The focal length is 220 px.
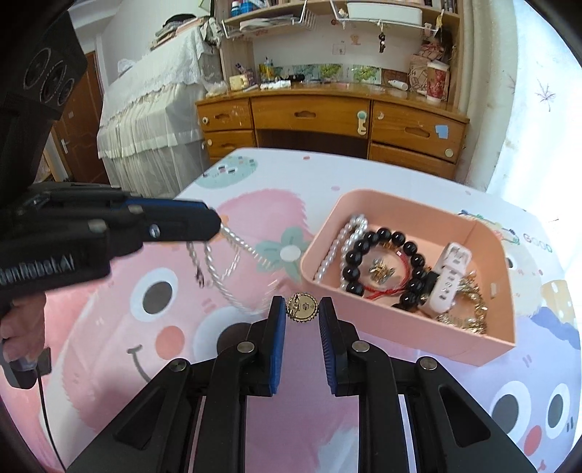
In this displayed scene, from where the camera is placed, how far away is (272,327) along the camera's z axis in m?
0.092

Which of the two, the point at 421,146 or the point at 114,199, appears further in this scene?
the point at 421,146

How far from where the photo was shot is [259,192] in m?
0.297

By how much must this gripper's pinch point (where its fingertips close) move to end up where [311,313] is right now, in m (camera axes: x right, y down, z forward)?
(0.005, -0.003, -0.016)

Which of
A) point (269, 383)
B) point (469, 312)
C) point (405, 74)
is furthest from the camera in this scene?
point (405, 74)

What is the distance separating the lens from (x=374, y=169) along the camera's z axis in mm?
328

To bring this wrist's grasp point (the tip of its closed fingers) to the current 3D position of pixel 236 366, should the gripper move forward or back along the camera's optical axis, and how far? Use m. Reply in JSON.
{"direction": "back", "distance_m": 0.062}

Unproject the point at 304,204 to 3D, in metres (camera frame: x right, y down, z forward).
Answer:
(0.005, -0.054, 0.270)

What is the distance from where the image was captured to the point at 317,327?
0.531ft

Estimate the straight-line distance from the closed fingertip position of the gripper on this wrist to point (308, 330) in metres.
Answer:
0.040

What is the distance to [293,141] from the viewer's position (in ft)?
3.026

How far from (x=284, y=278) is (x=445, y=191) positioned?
275 mm

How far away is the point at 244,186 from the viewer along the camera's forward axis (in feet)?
1.027

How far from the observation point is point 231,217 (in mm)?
262

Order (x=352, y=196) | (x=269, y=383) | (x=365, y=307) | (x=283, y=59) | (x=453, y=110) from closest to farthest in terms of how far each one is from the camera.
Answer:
(x=269, y=383) → (x=365, y=307) → (x=352, y=196) → (x=453, y=110) → (x=283, y=59)

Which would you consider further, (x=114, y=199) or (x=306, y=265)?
(x=306, y=265)

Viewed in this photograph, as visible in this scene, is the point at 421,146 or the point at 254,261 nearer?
the point at 254,261

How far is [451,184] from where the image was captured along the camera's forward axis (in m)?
0.301

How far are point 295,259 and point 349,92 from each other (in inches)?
28.31

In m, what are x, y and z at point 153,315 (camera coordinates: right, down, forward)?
(-0.138, 0.062, 0.172)

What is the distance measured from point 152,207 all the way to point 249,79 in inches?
54.70

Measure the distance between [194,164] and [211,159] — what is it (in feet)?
0.499

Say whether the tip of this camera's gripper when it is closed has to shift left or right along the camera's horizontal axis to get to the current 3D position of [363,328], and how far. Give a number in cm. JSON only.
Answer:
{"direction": "right", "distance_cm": 4.2}

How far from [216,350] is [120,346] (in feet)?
0.355

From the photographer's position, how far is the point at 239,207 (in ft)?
0.905

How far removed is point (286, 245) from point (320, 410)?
0.505ft

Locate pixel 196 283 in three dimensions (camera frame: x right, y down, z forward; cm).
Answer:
(-9.8, 3.3, 19.6)
